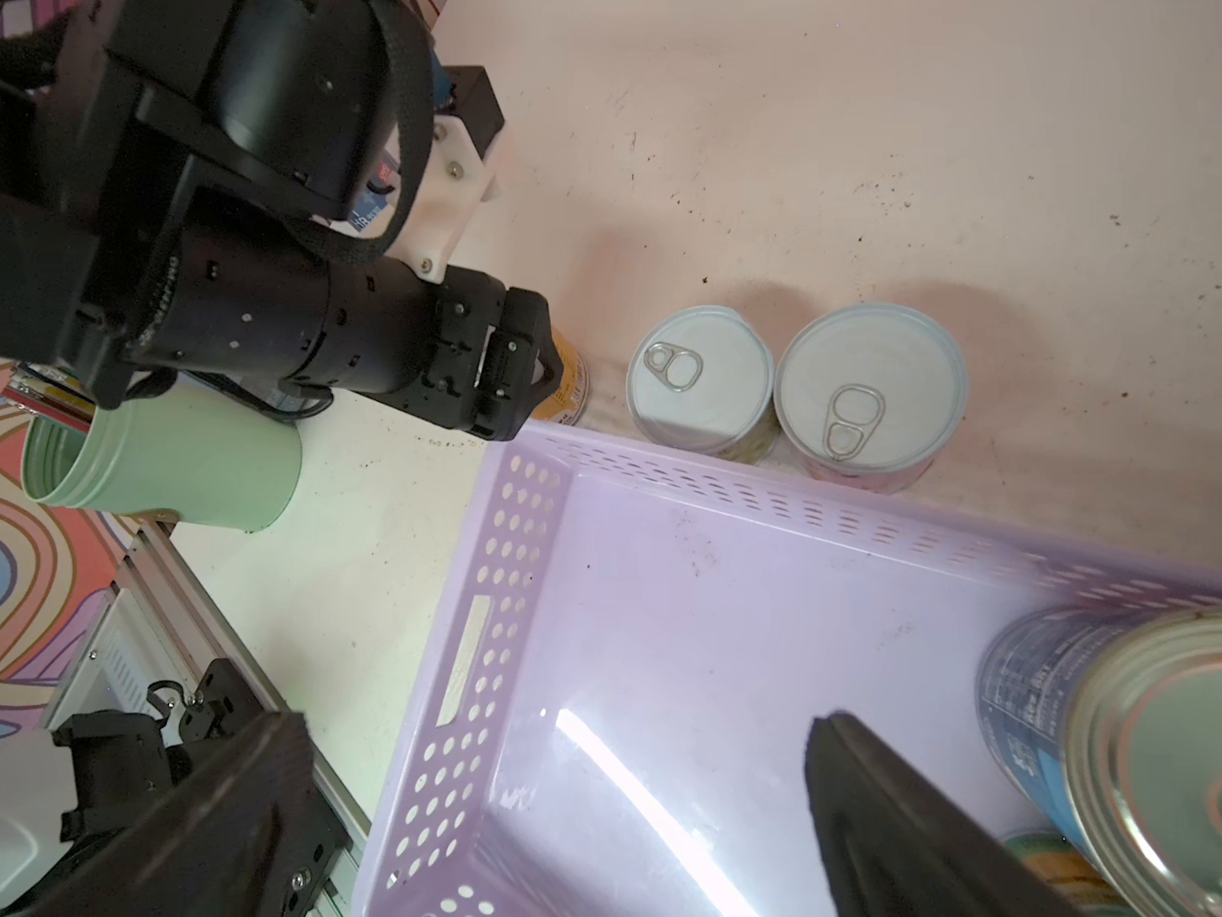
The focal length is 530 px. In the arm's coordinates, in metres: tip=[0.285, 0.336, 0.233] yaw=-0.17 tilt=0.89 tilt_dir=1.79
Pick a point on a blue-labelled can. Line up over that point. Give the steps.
Blue-labelled can: at (1185, 749)
Where the gripper would land: (744, 677)
Gap right in the image ≈ 0.125 m
Gap up in the image ≈ -0.008 m
Image right, in the arm's axes = (cos(yaw), sin(yaw)) = (cos(-0.17), sin(-0.17)) = (0.986, -0.169)
Image up, in the arm's axes = (-sin(yaw), cos(yaw)) = (0.169, 0.986)
Move = gap right × image right + gap up × image up = 0.125 × (0.986, -0.169) + (-0.008) × (0.169, 0.986) = (0.122, -0.029) m
Target = tip + move = (0.285, 0.336) + (0.122, -0.029) = (0.407, 0.307) m
Length of the move = √(0.122² + (-0.029)²) = 0.125 m
Lined up before moving (within 0.02 m)? 0.125 ≥ 0.02, so no
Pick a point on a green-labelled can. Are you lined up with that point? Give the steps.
Green-labelled can: at (699, 380)
Where the gripper would land: (744, 677)
Gap right in the image ≈ 0.000 m
Gap up in the image ≈ 0.136 m
Image right, in the arm's axes = (cos(yaw), sin(yaw)) = (cos(-0.17), sin(-0.17)) = (0.986, -0.169)
Image up, in the arm's axes = (-sin(yaw), cos(yaw)) = (0.169, 0.986)
Move = gap right × image right + gap up × image up = 0.000 × (0.986, -0.169) + 0.136 × (0.169, 0.986) = (0.023, 0.134) m
Target = tip + move = (0.285, 0.336) + (0.023, 0.134) = (0.308, 0.470) m
Length of the move = √(0.023² + 0.134²) = 0.136 m
Lined up (within 0.02 m)? 0.136 ≥ 0.02, so no
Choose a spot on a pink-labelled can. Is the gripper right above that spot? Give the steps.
Pink-labelled can: at (872, 396)
Where the gripper would land: (744, 677)
Gap right in the image ≈ 0.076 m
Gap up in the image ≈ 0.113 m
Image right, in the arm's axes = (cos(yaw), sin(yaw)) = (cos(-0.17), sin(-0.17)) = (0.986, -0.169)
Image up, in the arm's axes = (-sin(yaw), cos(yaw)) = (0.169, 0.986)
Move = gap right × image right + gap up × image up = 0.076 × (0.986, -0.169) + 0.113 × (0.169, 0.986) = (0.094, 0.099) m
Target = tip + move = (0.285, 0.336) + (0.094, 0.099) = (0.379, 0.435) m
Length of the move = √(0.094² + 0.099²) = 0.137 m
Lined up (within 0.02 m)? 0.137 ≥ 0.02, so no
